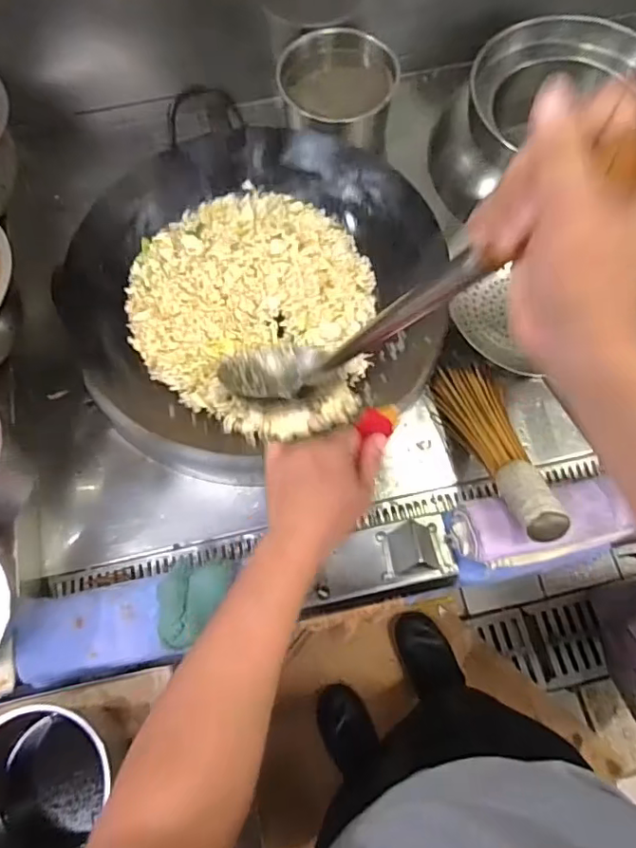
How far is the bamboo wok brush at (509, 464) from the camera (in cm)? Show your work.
Edges: (451, 368), (546, 542)
True size across the view ≈ 25.5 cm
Apparent size = √((546 − 451)² + (542 − 368)²) = 198 px
Focal length ≈ 550 px
Depth = focal length × true size / apparent size = 550 × 25.5 / 198 = 70.8 cm
